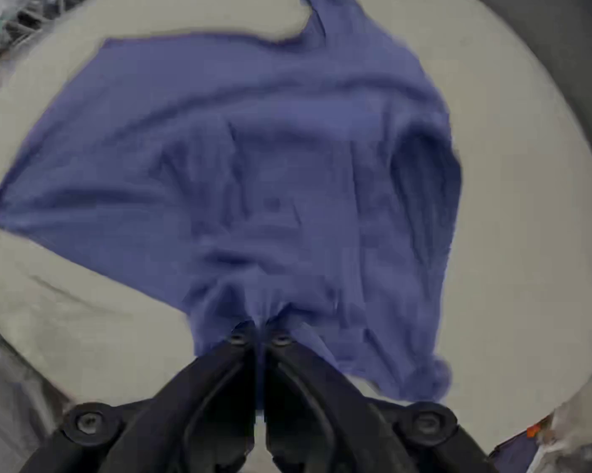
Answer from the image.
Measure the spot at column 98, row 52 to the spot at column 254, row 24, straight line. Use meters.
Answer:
0.311 meters
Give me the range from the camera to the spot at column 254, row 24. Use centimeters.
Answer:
26.5 centimeters
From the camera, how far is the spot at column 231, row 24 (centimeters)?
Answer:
26.3 centimeters
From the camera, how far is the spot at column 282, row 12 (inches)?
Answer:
10.5 inches
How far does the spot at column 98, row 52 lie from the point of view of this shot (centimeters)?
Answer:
24.6 centimeters
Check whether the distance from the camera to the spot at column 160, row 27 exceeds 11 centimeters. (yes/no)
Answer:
yes
